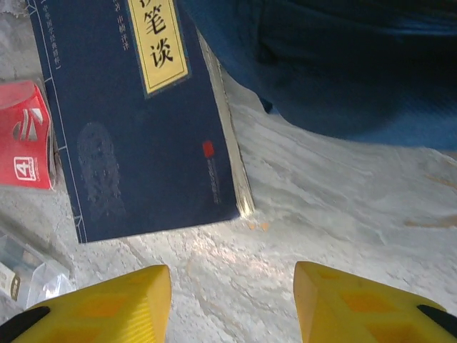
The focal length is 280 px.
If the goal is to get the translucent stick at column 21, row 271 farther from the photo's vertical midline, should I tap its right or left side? Right.
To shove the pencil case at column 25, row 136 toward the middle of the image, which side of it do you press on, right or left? Left.
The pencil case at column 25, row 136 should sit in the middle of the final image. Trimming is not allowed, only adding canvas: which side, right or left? Left.
